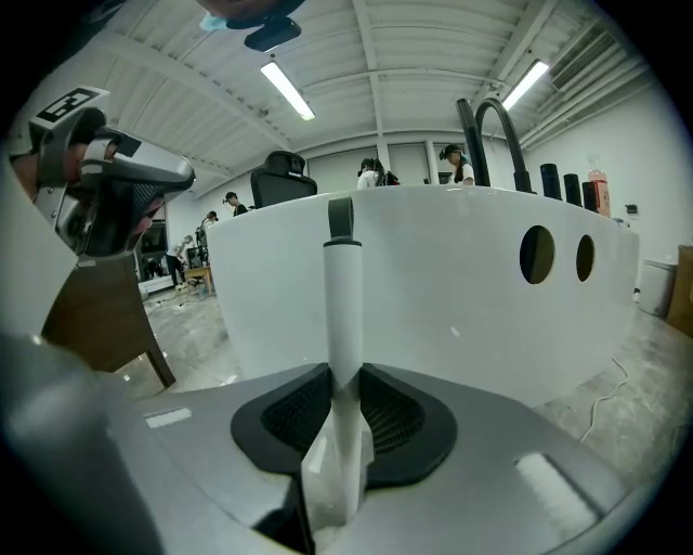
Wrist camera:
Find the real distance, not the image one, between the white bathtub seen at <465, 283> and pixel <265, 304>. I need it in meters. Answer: That's roughly 0.35 m.
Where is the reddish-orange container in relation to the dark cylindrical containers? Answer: The reddish-orange container is next to the dark cylindrical containers, to their right.
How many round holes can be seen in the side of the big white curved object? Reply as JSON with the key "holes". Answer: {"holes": 2}
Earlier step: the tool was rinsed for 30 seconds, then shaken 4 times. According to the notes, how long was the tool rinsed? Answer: 30 seconds
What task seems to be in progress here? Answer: A gripper is holding a tool by its pale handle, seemingly to use it or put it away.
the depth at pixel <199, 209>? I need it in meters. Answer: I'd say 3.73 m.
